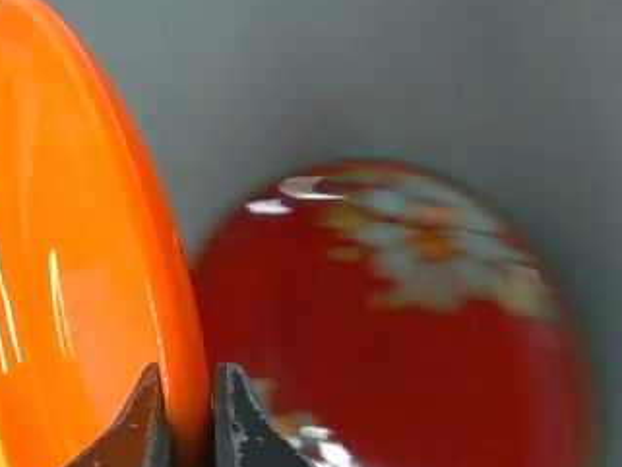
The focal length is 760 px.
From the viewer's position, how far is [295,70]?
288 millimetres

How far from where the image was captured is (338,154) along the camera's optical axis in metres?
0.274

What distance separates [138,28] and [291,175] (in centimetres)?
12.3

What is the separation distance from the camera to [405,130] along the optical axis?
26.0cm

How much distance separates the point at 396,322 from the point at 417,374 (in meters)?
0.018

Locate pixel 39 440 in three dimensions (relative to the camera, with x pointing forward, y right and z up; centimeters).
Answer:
(21.1, -7.9, -6.0)

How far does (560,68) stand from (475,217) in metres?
0.051

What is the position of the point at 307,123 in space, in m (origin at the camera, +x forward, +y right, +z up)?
(0.283, -0.002, 0.040)

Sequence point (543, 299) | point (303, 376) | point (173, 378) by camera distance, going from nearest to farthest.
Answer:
point (173, 378) < point (543, 299) < point (303, 376)

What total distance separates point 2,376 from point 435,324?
0.134 m

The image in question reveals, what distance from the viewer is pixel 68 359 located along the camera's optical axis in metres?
0.202

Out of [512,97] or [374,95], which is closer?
[512,97]

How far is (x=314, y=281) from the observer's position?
0.854ft

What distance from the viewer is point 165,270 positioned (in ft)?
0.381

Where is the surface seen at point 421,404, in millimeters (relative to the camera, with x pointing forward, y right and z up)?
(236, 33, -52)

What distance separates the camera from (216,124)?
0.308 m

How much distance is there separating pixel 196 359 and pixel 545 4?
0.175 meters

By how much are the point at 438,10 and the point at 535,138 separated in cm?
5.6

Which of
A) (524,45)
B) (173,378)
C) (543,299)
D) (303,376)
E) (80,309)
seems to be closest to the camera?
(173,378)

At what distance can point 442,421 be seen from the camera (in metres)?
0.231

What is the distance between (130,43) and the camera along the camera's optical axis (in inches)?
13.41

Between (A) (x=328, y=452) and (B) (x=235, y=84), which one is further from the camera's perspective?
(B) (x=235, y=84)

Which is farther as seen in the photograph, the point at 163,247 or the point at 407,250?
the point at 407,250
